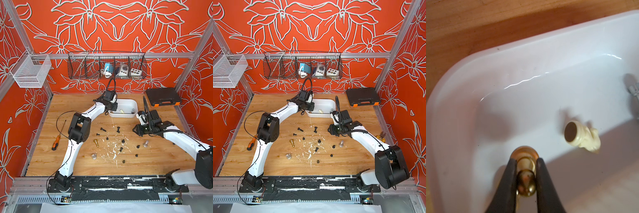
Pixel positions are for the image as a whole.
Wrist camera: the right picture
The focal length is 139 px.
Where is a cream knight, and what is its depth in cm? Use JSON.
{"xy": [582, 138], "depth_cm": 14.4}
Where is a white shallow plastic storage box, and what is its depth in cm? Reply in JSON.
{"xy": [539, 52], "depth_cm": 13.0}
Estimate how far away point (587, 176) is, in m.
0.15
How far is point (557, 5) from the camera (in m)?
0.21
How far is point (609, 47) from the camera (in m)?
0.18
